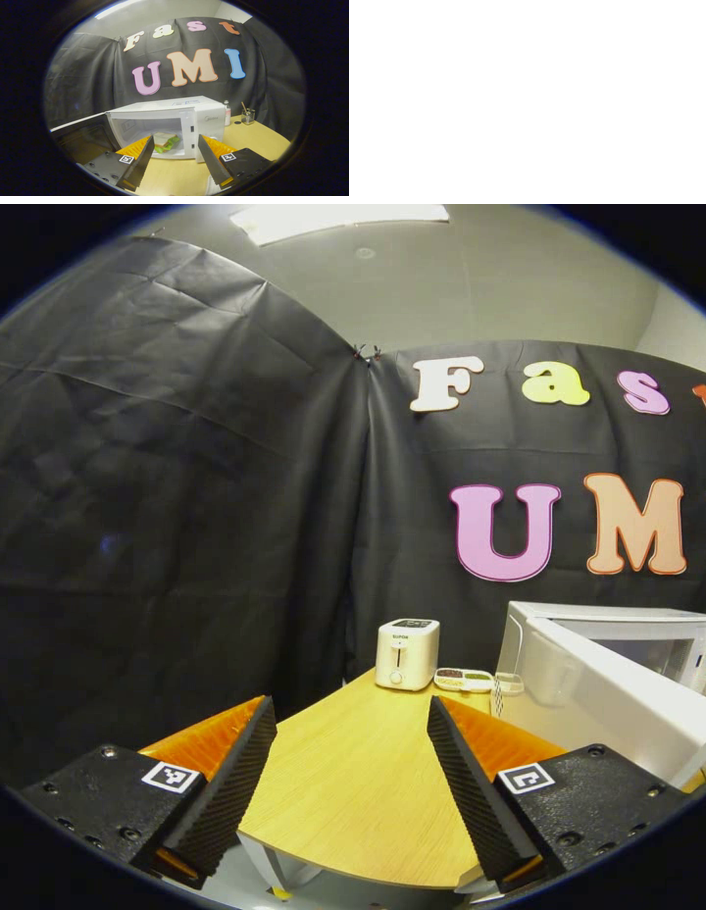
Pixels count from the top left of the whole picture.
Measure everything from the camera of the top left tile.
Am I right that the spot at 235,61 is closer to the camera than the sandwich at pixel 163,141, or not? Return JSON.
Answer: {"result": false}
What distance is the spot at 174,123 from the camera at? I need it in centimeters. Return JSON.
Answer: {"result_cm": 52.3}
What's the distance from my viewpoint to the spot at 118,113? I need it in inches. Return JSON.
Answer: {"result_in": 10.6}
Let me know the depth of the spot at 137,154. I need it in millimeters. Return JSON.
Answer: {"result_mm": 77}
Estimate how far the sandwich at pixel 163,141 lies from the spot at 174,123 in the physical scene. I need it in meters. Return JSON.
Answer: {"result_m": 0.222}
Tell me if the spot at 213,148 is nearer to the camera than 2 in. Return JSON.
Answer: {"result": false}
